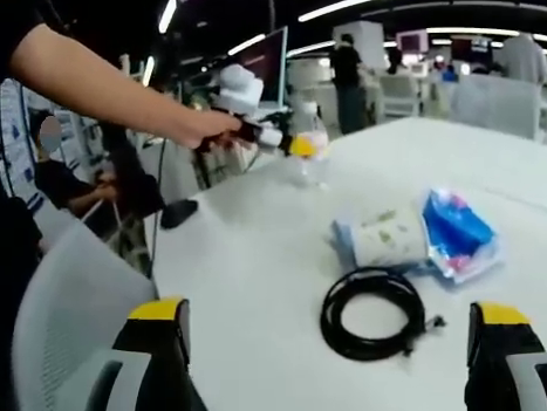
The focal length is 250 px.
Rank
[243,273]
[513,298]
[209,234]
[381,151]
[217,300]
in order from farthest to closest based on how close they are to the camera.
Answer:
[381,151]
[209,234]
[243,273]
[217,300]
[513,298]

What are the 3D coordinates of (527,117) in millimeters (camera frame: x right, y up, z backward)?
(1162, 416, -641)

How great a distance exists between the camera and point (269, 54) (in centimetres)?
65.0

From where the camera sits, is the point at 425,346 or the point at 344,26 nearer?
the point at 425,346

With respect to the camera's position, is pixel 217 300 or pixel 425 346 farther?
pixel 217 300

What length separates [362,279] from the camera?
0.26 metres

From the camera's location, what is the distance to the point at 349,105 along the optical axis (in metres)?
3.26

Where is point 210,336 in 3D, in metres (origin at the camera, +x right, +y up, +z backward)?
(-0.079, -0.149, -0.252)

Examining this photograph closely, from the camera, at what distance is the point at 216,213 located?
20.18 inches

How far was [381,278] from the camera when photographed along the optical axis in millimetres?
251

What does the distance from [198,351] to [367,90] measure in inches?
146.11

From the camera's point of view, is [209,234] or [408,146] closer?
[209,234]

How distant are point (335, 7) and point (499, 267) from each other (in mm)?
5337

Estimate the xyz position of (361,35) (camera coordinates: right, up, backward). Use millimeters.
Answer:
(1712, 3689, -4202)

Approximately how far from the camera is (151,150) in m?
1.63

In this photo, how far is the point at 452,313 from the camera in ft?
0.63

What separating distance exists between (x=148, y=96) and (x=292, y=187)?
35.5cm

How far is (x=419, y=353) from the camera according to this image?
0.17 metres

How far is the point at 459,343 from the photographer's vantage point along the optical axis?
6.35 inches

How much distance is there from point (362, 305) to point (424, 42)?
135.68 inches

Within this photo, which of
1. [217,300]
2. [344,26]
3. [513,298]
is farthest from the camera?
[344,26]

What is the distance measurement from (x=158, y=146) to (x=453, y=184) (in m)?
1.76

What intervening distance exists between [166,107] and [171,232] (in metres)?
0.26
